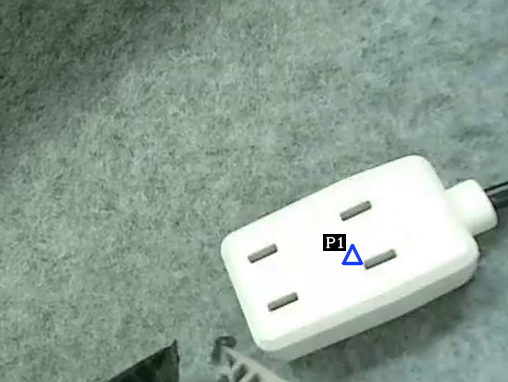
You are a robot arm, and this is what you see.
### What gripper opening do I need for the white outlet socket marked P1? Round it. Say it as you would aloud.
three centimetres

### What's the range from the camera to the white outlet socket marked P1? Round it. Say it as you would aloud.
twelve centimetres

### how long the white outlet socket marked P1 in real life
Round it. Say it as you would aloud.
six centimetres

